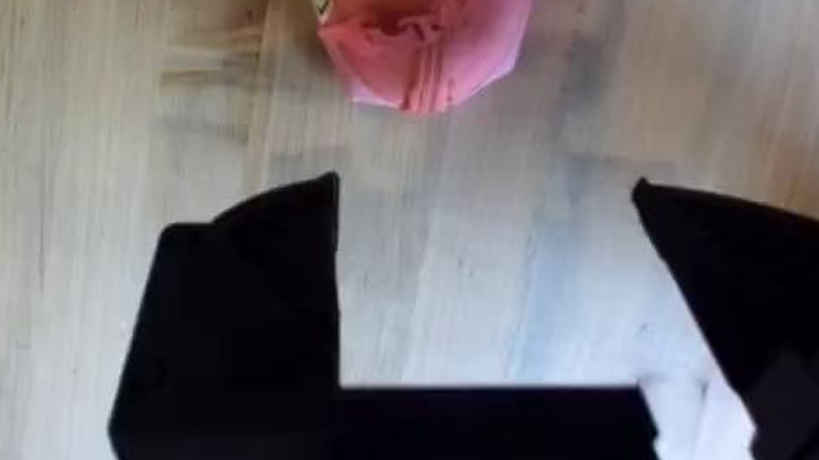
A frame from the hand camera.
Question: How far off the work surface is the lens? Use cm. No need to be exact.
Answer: approx. 30 cm

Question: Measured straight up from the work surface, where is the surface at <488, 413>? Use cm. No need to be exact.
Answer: approx. 22 cm

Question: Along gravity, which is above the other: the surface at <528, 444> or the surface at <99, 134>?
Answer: the surface at <528, 444>

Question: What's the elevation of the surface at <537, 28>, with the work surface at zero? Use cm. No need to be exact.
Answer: approx. 0 cm

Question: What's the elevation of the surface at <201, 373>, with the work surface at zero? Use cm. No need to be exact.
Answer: approx. 21 cm

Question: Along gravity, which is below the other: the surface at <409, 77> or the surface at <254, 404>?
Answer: the surface at <409, 77>

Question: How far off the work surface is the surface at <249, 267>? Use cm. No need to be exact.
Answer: approx. 19 cm

